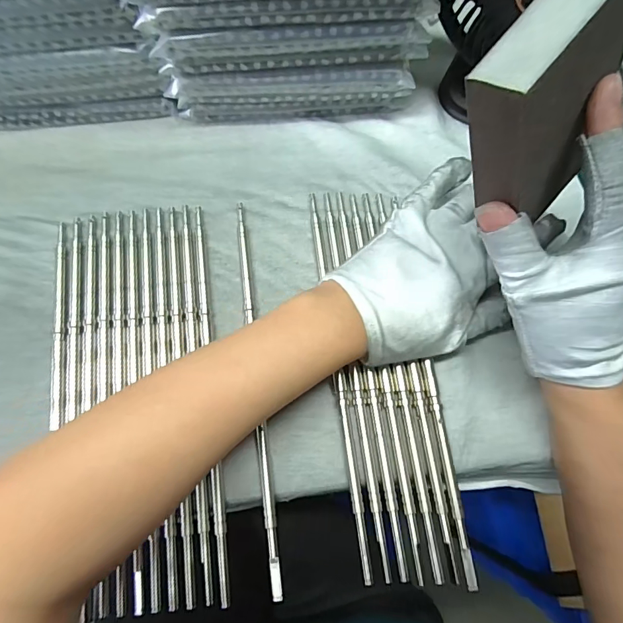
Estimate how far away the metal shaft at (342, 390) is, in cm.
28.3
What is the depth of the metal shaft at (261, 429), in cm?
28.0
